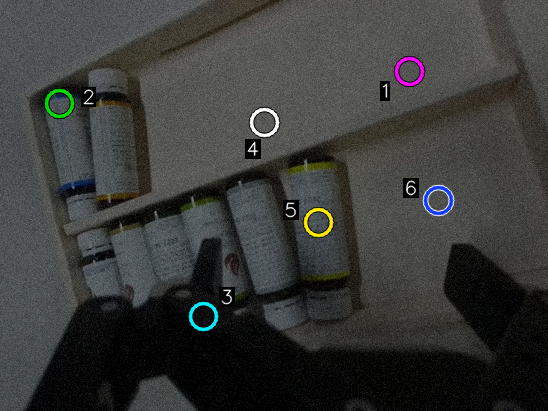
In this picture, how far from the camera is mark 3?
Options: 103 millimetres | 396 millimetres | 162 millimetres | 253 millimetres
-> 103 millimetres
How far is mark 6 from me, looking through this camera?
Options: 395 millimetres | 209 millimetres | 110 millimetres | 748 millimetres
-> 209 millimetres
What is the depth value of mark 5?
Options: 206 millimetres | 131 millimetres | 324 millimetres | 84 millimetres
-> 206 millimetres
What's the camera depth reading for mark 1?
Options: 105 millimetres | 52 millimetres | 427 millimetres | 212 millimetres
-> 212 millimetres
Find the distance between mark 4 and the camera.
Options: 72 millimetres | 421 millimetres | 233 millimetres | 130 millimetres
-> 233 millimetres
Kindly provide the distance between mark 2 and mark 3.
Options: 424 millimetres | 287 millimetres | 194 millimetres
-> 194 millimetres
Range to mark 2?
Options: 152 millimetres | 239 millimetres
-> 239 millimetres
